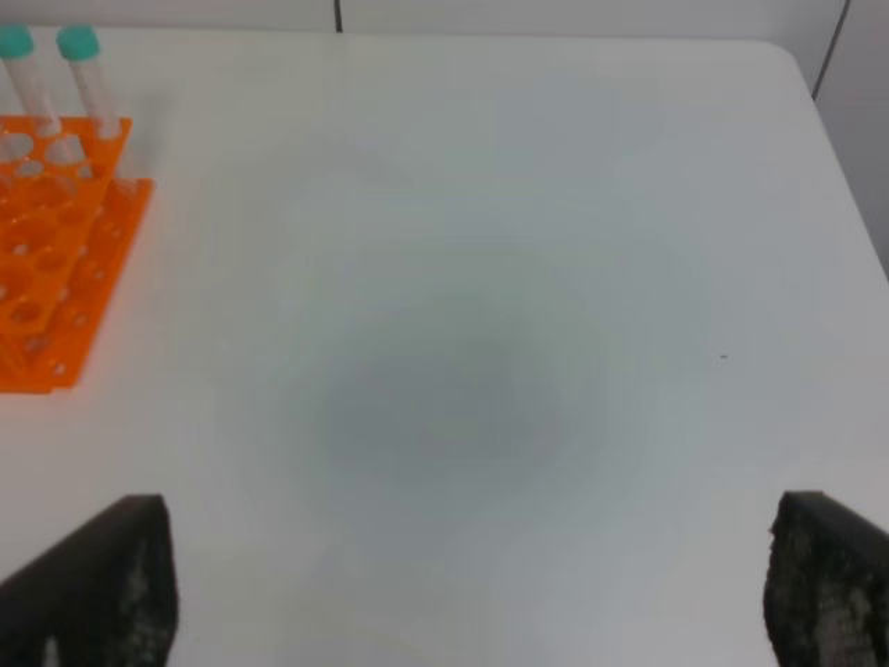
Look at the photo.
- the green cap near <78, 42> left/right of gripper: left
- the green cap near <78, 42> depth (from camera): 452 millimeters
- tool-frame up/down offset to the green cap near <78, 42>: 42 millimeters up
